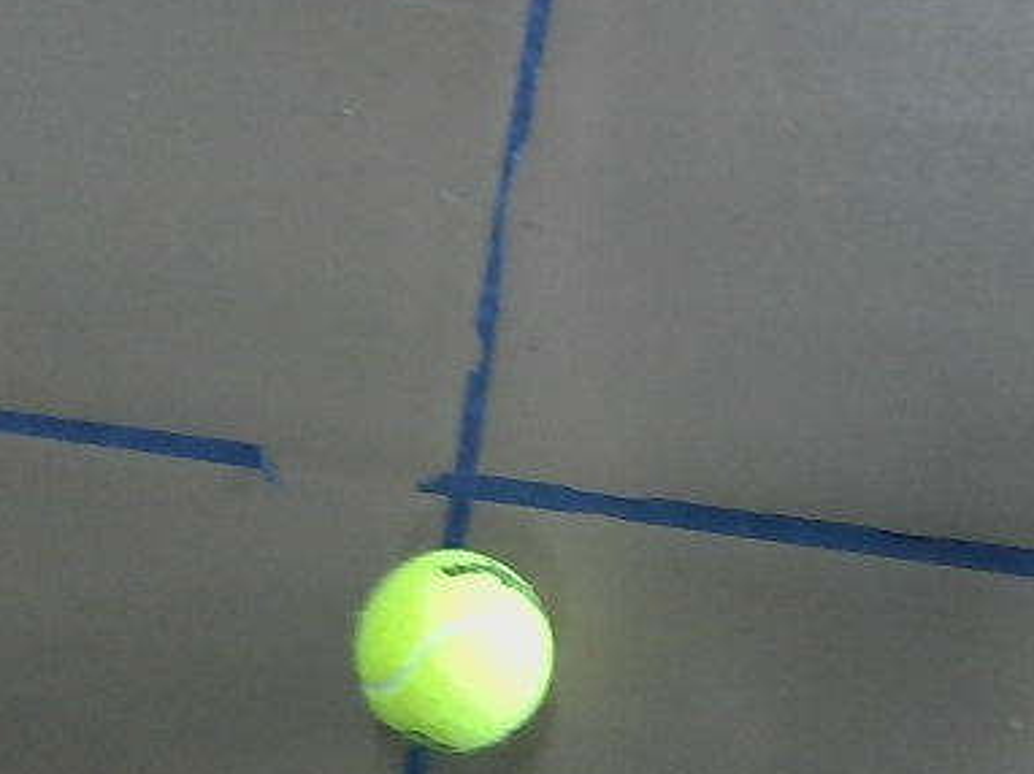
| width of the ball at (456, 648) in scene | 68 mm |
